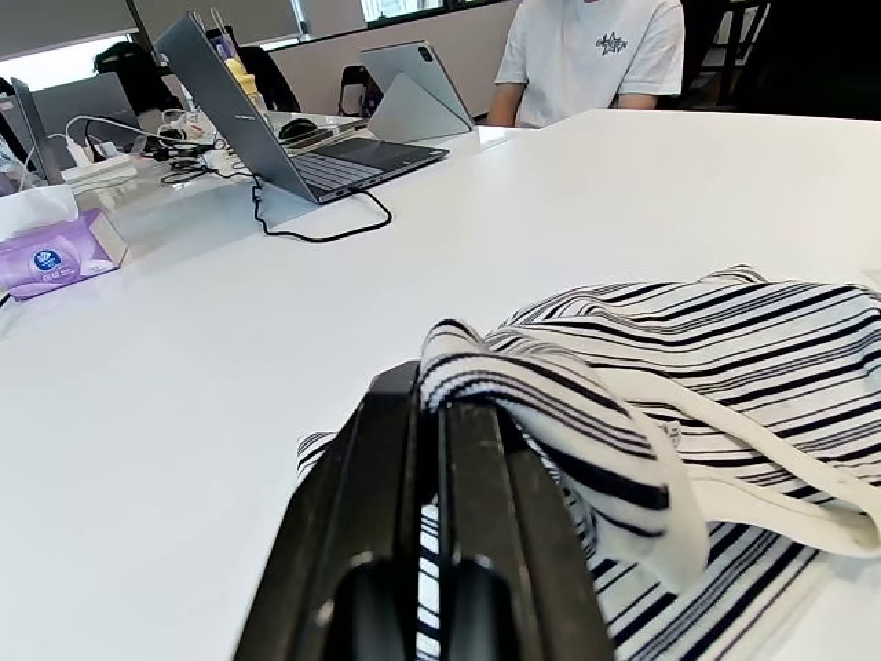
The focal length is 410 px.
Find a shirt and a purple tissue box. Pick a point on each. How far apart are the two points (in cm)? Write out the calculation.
Shirt: at (580, 54), depth ~ 109.1 cm
Purple tissue box: at (50, 258), depth ~ 49.7 cm
Difference across the image ~ 106.5 cm
Depth difference = 109.1 - 49.7 = 59.4 cm
Distance = sqrt(difference across the image**2 + depth difference**2) = sqrt(106.5**2 + 59.4**2) = 121.9 cm
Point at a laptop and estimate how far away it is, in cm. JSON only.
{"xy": [347, 171], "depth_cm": 72.4}
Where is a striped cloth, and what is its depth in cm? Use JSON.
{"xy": [741, 372], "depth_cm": 21.0}
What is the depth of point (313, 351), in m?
0.335
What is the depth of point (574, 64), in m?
1.103
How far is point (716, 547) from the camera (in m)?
0.150
